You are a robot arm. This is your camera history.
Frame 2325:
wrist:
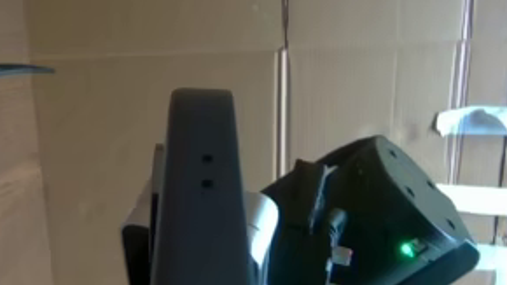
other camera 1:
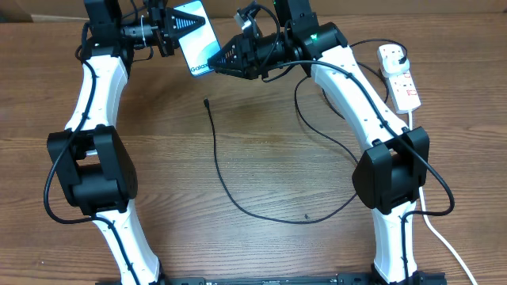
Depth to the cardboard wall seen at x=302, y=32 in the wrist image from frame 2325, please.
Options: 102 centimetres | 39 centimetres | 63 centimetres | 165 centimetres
102 centimetres

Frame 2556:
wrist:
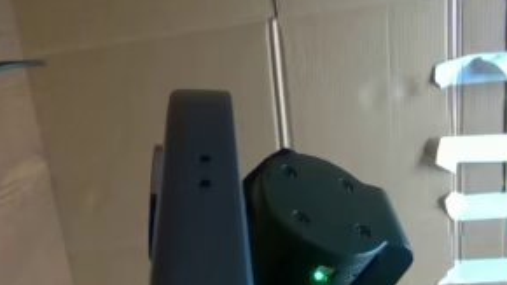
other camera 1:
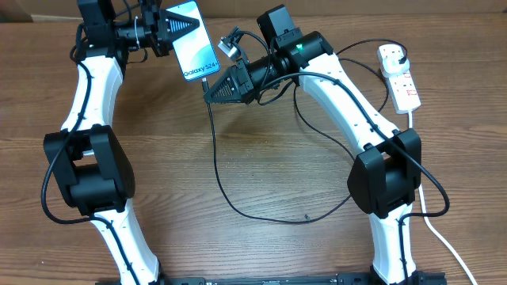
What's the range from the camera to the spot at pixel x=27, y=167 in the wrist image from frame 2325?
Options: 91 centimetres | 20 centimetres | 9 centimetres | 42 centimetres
91 centimetres

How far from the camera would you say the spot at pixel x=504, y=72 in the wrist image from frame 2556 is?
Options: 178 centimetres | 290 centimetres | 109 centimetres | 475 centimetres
109 centimetres

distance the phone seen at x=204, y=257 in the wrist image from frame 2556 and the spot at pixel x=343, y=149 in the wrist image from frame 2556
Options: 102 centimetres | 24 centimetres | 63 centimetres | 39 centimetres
102 centimetres

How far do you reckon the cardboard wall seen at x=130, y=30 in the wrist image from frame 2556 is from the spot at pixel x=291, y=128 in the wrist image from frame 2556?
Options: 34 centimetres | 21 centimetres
34 centimetres

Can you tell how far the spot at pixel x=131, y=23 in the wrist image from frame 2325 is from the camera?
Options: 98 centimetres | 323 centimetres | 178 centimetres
98 centimetres

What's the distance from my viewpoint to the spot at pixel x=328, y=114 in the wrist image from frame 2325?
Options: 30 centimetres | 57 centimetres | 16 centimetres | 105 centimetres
105 centimetres

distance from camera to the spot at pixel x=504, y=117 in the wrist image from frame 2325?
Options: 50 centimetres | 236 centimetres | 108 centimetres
108 centimetres

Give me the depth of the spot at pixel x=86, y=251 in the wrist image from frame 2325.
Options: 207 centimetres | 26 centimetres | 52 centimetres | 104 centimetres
104 centimetres

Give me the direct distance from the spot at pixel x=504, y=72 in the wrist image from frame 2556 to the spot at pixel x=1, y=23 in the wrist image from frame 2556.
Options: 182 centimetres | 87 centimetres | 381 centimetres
87 centimetres

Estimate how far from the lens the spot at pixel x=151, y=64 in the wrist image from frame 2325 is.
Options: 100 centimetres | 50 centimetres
100 centimetres

